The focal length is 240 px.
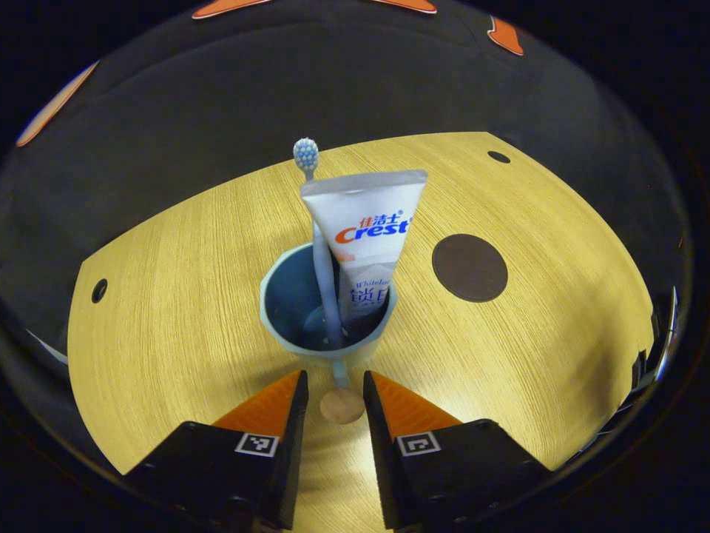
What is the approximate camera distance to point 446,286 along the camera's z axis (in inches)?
10.27

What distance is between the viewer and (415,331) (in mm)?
237

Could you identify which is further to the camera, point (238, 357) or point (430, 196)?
point (430, 196)

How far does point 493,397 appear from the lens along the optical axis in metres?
0.188

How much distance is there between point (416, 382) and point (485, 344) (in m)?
0.092

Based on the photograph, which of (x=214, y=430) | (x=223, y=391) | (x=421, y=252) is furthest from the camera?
(x=421, y=252)

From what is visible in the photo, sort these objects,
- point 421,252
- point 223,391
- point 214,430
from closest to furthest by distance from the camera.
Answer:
point 214,430 → point 223,391 → point 421,252

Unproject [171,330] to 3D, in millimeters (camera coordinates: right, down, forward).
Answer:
(-250, 100, 243)

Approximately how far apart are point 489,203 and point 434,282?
20.9cm

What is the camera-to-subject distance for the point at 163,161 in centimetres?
24.4

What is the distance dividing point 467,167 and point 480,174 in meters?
0.030

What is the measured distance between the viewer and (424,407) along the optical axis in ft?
0.274

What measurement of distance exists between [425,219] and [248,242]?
256 millimetres

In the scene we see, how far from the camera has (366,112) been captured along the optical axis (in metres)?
0.343

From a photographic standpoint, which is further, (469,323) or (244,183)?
(244,183)

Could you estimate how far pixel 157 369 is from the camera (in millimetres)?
207

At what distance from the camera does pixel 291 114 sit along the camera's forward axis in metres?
0.290

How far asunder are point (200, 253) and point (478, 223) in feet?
1.399

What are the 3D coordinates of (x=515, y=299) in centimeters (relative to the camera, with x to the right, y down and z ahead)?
(20.6, 4.5, 24.9)

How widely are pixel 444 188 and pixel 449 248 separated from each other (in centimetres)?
13.8

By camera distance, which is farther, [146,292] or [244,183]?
[244,183]

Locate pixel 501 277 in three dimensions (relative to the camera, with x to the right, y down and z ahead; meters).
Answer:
(0.190, 0.015, 0.265)

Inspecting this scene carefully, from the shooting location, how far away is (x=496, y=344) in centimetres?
22.1
